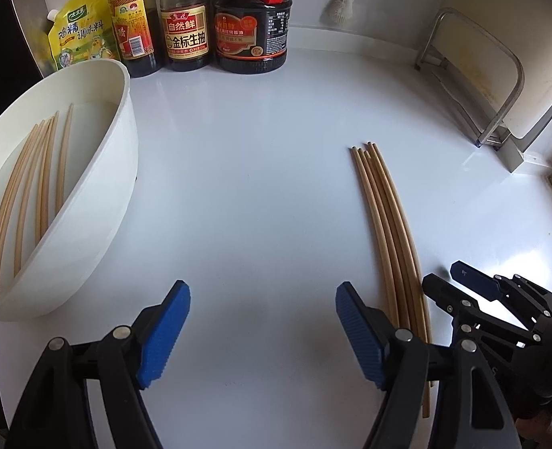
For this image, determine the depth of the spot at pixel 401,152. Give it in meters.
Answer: Somewhere near 0.241 meters.
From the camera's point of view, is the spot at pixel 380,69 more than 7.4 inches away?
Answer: Yes
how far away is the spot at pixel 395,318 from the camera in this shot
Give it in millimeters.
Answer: 161 millimeters, roughly.
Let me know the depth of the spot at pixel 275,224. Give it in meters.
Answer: Depth: 0.190 meters.
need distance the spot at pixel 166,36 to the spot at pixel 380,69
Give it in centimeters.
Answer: My estimate is 34.0 centimeters.
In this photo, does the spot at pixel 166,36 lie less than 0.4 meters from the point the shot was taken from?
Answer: Yes
